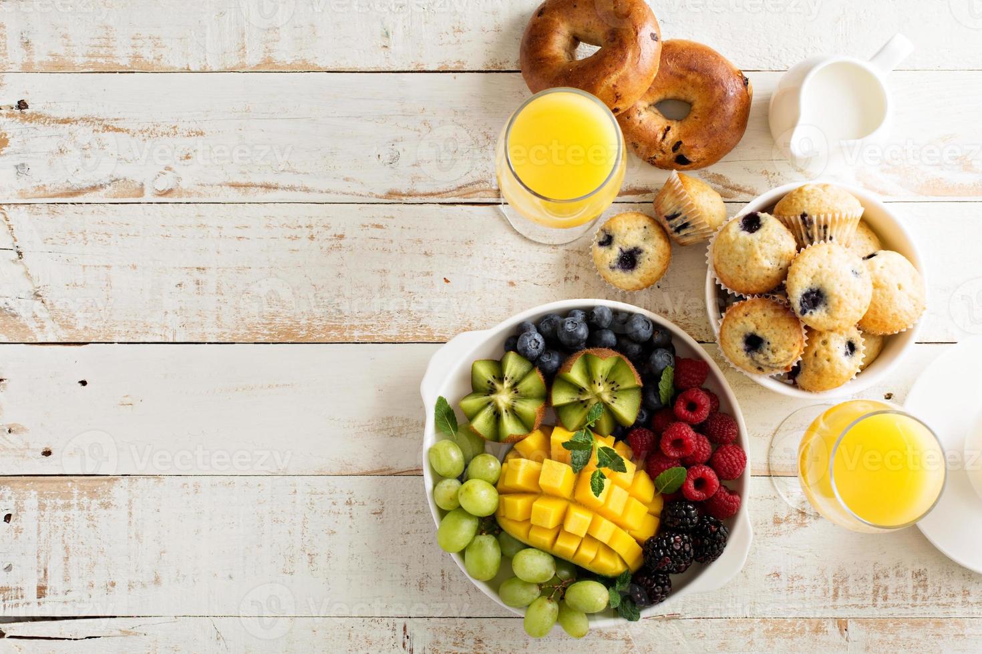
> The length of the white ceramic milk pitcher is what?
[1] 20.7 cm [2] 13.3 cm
2
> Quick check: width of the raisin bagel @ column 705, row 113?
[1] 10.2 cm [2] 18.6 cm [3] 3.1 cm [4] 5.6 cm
1
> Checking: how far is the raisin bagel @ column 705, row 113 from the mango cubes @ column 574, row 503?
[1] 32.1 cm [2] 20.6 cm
1
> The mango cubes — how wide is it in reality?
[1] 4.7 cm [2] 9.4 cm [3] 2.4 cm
2
